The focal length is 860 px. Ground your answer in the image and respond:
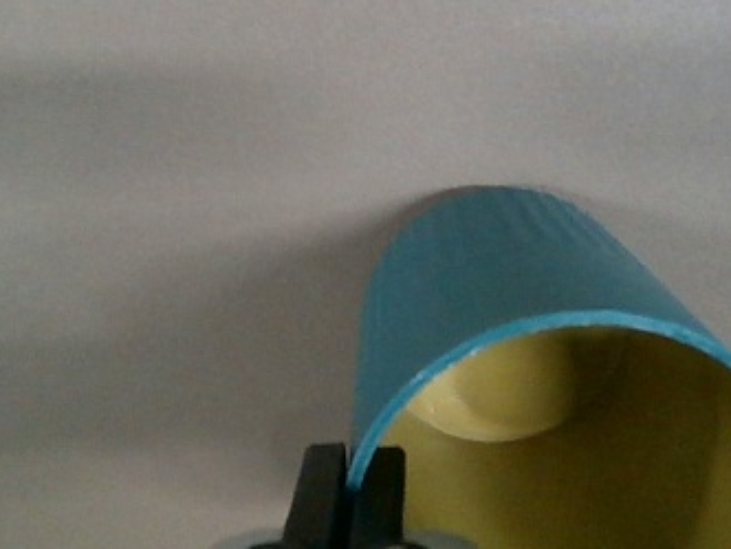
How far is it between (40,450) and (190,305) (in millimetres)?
68

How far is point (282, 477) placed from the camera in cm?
26.6

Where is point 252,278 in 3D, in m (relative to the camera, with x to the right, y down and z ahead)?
(-0.031, 0.001, 0.242)

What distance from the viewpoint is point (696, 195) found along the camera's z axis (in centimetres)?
23.0

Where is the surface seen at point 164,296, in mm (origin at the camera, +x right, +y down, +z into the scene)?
(-56, 6, 245)

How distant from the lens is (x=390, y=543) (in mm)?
125

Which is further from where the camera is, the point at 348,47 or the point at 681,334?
the point at 348,47

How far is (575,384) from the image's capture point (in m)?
0.230

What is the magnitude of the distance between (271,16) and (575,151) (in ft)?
0.289

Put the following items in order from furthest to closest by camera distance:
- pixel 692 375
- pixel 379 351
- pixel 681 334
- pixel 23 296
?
pixel 23 296 → pixel 692 375 → pixel 379 351 → pixel 681 334

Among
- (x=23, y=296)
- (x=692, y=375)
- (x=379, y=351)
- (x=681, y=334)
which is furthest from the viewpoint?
(x=23, y=296)

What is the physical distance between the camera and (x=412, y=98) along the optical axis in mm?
223

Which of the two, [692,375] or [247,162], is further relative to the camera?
[247,162]

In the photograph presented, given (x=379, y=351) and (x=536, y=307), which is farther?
(x=379, y=351)

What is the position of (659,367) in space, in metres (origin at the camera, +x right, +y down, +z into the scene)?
(0.071, 0.022, 0.205)

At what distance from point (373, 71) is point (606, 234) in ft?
0.242

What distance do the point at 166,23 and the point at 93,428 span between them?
0.401 ft

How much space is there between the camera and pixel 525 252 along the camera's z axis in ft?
0.534

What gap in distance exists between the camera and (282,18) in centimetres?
21.7

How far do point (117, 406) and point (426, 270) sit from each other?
124 millimetres

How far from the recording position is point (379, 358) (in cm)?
15.5

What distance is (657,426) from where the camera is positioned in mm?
199

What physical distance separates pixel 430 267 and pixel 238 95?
0.081 metres
